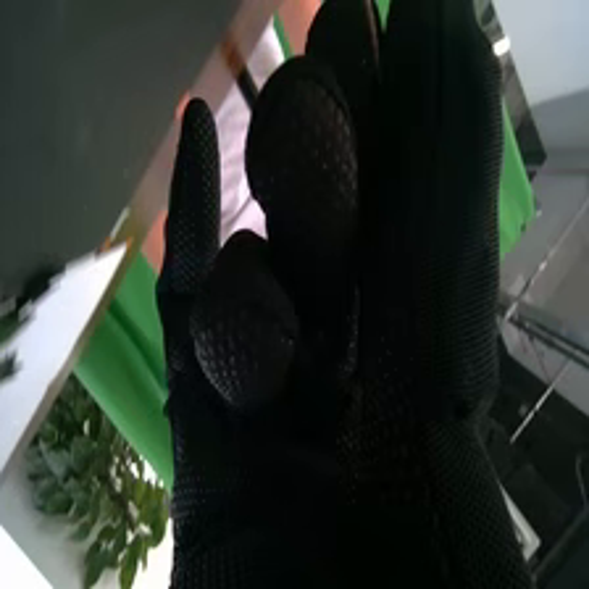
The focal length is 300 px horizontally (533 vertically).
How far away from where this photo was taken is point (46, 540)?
2.358m

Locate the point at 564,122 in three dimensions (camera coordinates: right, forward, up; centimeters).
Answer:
(274.3, 303.1, 98.3)

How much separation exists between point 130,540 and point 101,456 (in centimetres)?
52.7

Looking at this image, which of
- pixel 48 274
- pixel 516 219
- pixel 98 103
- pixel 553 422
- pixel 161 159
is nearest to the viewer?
pixel 98 103

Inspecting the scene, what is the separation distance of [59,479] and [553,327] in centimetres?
410.2

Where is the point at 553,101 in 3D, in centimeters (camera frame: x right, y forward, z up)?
(264.6, 304.3, 110.9)

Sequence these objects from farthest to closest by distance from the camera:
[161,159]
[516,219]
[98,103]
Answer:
[516,219]
[161,159]
[98,103]

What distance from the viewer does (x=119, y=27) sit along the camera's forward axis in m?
0.155

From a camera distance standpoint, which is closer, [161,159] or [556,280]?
[161,159]

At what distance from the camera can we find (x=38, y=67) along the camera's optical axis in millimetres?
126

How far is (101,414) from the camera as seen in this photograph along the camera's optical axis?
2569 millimetres

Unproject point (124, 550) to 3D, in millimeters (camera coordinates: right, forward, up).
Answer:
(-1549, 2649, -1309)

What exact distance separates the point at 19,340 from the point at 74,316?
0.089 metres

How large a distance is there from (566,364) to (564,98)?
160.9 centimetres

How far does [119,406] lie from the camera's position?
4.443ft

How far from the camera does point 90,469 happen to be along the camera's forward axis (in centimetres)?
249.3

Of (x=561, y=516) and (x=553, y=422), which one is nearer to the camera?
(x=561, y=516)

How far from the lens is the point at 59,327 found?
0.984 feet

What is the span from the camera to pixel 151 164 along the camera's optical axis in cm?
29.1

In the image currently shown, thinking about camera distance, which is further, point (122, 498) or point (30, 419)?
point (122, 498)

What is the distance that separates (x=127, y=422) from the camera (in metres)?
1.367

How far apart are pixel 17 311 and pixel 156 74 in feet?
0.435

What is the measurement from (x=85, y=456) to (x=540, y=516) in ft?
10.574
